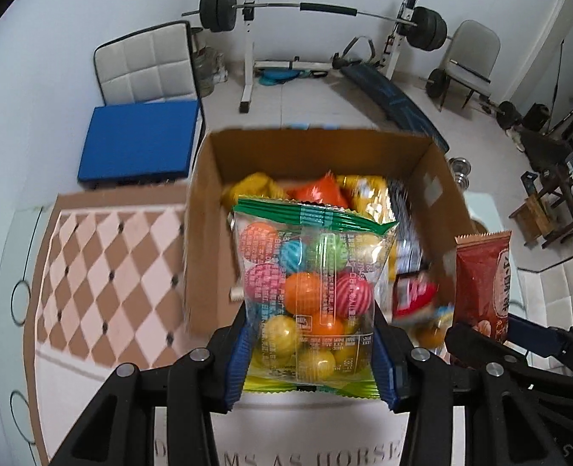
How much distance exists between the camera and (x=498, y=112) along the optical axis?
1.75 metres

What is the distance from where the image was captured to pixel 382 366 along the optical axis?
76mm

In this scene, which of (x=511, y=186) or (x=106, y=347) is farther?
(x=511, y=186)

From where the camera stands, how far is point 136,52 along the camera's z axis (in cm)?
65.0

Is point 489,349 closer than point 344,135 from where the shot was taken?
Yes

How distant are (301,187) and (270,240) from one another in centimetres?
28.1

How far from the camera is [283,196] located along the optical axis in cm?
35.9

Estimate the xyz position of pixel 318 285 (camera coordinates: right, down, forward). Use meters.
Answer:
(0.012, 0.020, 0.096)

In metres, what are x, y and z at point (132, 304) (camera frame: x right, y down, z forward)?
(-0.233, 0.106, 0.333)

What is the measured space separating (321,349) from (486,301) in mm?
106

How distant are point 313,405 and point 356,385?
0.811 feet

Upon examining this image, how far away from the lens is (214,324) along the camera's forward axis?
0.30m

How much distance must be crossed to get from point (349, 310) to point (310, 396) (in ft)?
0.88

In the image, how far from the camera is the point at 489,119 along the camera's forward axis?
5.907ft

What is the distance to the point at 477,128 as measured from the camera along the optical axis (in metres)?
1.70

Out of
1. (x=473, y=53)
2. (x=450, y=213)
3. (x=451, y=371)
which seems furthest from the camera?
(x=473, y=53)

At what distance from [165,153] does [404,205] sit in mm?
728

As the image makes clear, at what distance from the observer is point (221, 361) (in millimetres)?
76

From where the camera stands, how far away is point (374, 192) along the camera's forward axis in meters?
0.36

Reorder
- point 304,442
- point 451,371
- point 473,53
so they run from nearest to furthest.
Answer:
point 451,371
point 304,442
point 473,53

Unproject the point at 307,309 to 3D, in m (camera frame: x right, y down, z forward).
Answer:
(0.007, 0.029, 0.095)

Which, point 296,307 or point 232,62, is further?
point 232,62

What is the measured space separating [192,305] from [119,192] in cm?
31.9
